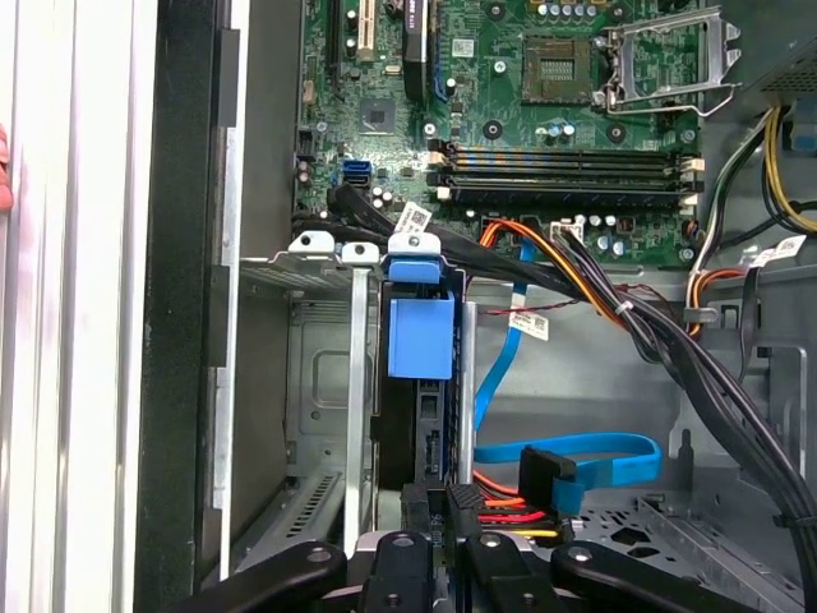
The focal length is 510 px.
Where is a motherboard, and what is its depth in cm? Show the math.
Position in the image: (464, 109)
Edge pixels: (298, 134), (698, 134)
Span in the image = 698 - 298 = 400 px
True span ≈ 24.6 cm
Distance = focal length * true span / span in the image = 510 * 24.6 / 400 = 31.4 cm
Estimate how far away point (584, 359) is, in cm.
32.4
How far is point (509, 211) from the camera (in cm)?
30.4
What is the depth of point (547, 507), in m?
0.170
